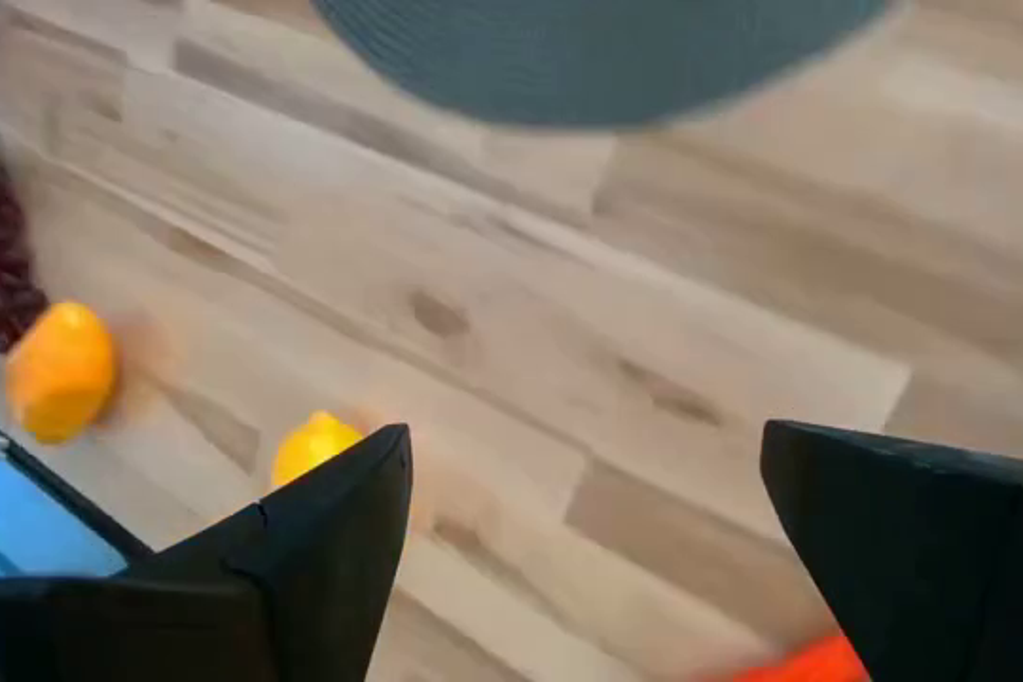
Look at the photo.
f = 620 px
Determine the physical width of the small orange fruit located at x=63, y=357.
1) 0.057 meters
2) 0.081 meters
2
